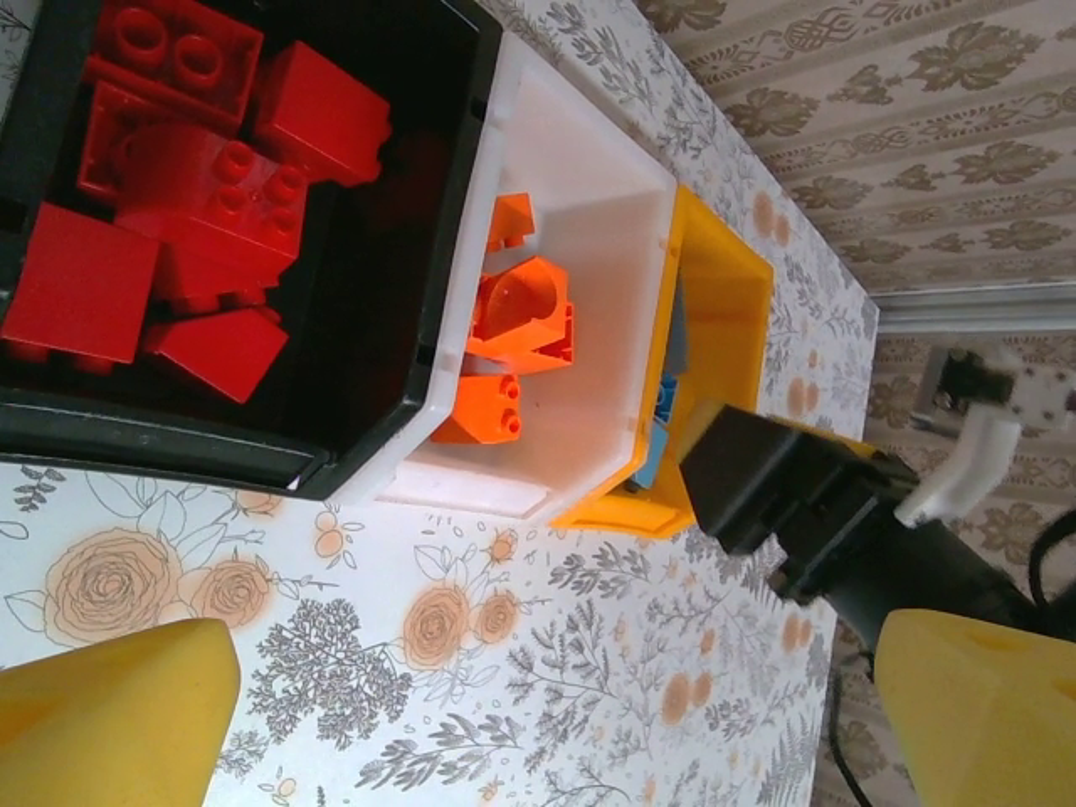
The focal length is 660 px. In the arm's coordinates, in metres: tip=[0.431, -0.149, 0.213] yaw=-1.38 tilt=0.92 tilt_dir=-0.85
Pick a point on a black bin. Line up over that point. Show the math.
Black bin: pixel (168, 451)
Spot straight below the gripper: (131, 497)
Offset right in the image ≈ -0.001 m
Offset up in the image ≈ 0.017 m
Image right, in the arm's axes = (cos(yaw), sin(yaw)) = (cos(-1.38), sin(-1.38)) = (0.190, -0.982)
Image up, in the arm's axes = (-sin(yaw), cos(yaw)) = (0.982, 0.190)
Move = offset right × image right + offset up × image up = -0.001 × (0.190, -0.982) + 0.017 × (0.982, 0.190) = (0.017, 0.004) m
Goal = tip + move = (0.431, -0.149) + (0.017, 0.004) = (0.448, -0.145) m
Distance to move = √(0.017² + 0.004²) = 0.017 m
Lined up before the move (within 0.02 m)? 0.017 < 0.02, so yes
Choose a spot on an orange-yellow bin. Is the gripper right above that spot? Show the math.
Orange-yellow bin: pixel (725, 305)
Spot straight below the gripper: (131, 497)
Offset right in the image ≈ 0.313 m
Offset up in the image ≈ 0.082 m
Image right, in the arm's axes = (cos(yaw), sin(yaw)) = (cos(-1.38), sin(-1.38)) = (0.190, -0.982)
Image up, in the arm's axes = (-sin(yaw), cos(yaw)) = (0.982, 0.190)
Move = offset right × image right + offset up × image up = 0.313 × (0.190, -0.982) + 0.082 × (0.982, 0.190) = (0.140, -0.292) m
Goal = tip + move = (0.431, -0.149) + (0.140, -0.292) = (0.571, -0.441) m
Distance to move = √(0.140² + (-0.292)²) = 0.324 m
Lined up (within 0.02 m)? 0.324 ≥ 0.02, so no
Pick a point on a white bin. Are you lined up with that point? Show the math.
White bin: pixel (572, 168)
Spot straight below the gripper: (131, 497)
Offset right in the image ≈ 0.163 m
Offset up in the image ≈ 0.132 m
Image right, in the arm's axes = (cos(yaw), sin(yaw)) = (cos(-1.38), sin(-1.38)) = (0.190, -0.982)
Image up, in the arm's axes = (-sin(yaw), cos(yaw)) = (0.982, 0.190)
Move = offset right × image right + offset up × image up = 0.163 × (0.190, -0.982) + 0.132 × (0.982, 0.190) = (0.161, -0.135) m
Goal = tip + move = (0.431, -0.149) + (0.161, -0.135) = (0.592, -0.284) m
Distance to move = √(0.161² + (-0.135)²) = 0.210 m
Lined up (within 0.02 m)? 0.210 ≥ 0.02, so no
